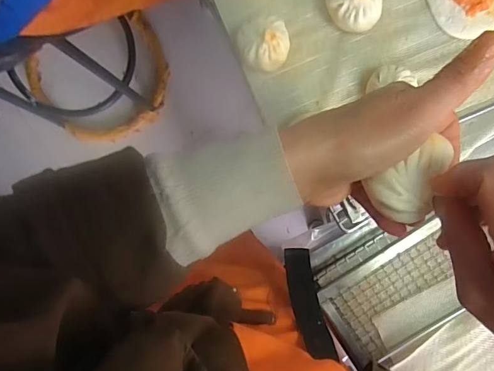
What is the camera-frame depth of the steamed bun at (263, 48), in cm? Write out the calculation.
Edges: (265, 17), (265, 73)
True size parallel to the image plane ≈ 5.7 cm
Apparent size = 73 - 17 = 56 px
Focal length ≈ 430 px
Depth = focal length * true size / apparent size = 430 * 5.7 / 56 = 43.8 cm
